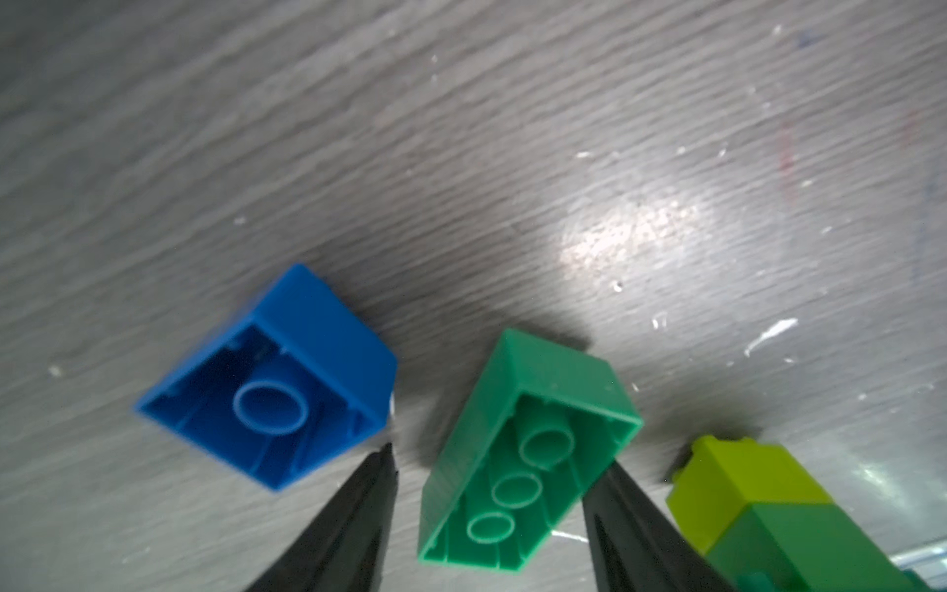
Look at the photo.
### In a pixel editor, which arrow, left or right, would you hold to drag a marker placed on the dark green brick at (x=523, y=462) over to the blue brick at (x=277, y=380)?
left

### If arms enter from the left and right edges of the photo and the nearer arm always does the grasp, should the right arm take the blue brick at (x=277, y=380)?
no

